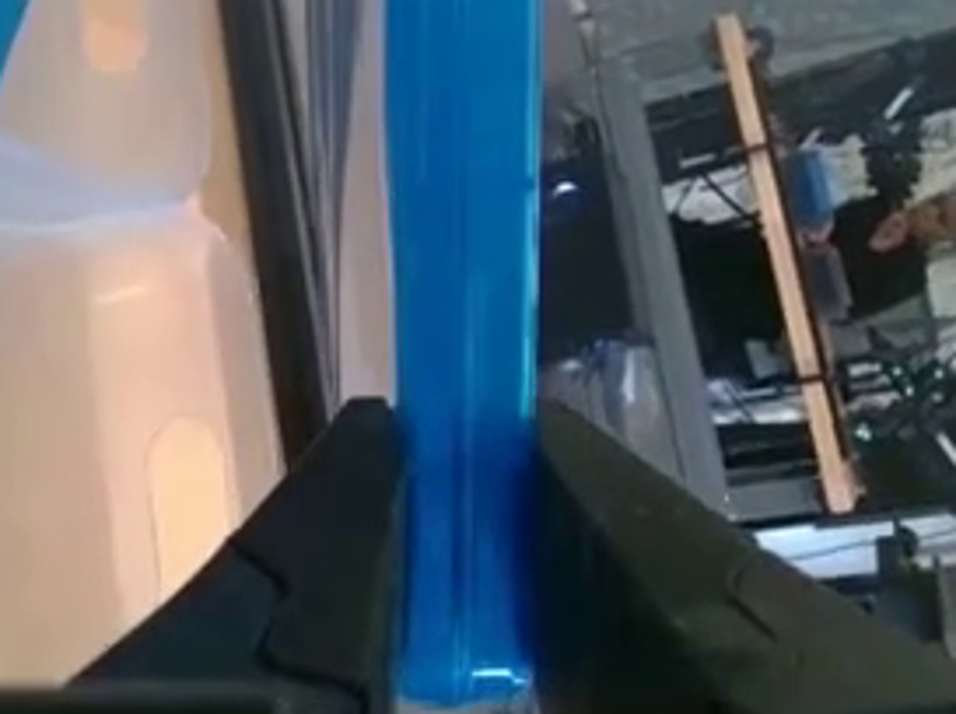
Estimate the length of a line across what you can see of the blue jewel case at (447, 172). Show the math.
True size ≈ 1.2 cm
Opposite edges: (389, 173), (536, 171)
Size in the image = √((536 − 389)² + (173 − 171)²) = 147 px
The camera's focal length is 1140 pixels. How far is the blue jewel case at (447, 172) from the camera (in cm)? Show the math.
Depth = focal length × true size / size in the image = 1140 × 1.2 / 147 = 9.3 cm
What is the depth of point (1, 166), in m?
0.213
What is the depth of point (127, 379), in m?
0.341
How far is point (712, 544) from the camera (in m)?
0.074
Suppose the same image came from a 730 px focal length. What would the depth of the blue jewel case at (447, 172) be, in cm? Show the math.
Depth = focal length × true size / size in the image = 730 × 1.2 / 147 = 6.0 cm
